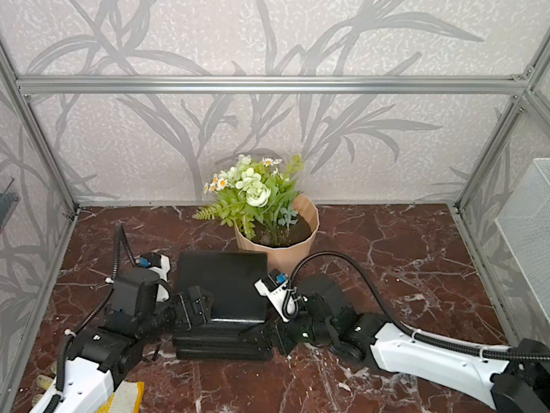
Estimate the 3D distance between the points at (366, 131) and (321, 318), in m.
0.621
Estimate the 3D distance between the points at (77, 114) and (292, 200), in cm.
58.0
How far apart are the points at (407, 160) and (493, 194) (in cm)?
25.1
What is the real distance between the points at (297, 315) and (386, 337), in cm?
18.0
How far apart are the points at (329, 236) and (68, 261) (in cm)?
71.9
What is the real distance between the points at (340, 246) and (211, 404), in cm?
53.4
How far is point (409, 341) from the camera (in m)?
0.573
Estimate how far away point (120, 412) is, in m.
0.853
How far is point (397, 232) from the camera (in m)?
1.170
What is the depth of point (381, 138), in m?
1.106
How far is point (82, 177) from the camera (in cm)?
119.1
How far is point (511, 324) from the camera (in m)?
1.033
